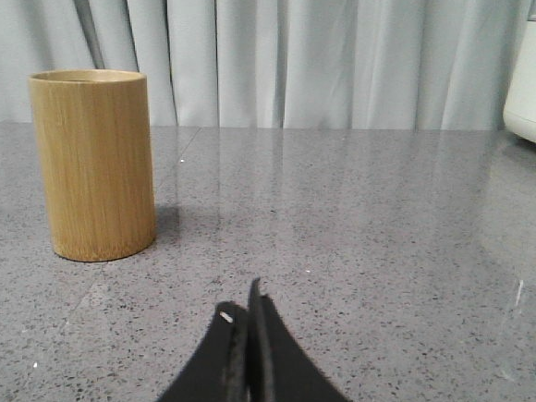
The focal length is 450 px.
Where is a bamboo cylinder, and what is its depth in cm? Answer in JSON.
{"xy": [91, 164], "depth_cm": 31.1}
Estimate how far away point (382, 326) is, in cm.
26.9
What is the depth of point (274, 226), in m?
0.401
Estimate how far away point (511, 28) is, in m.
0.667
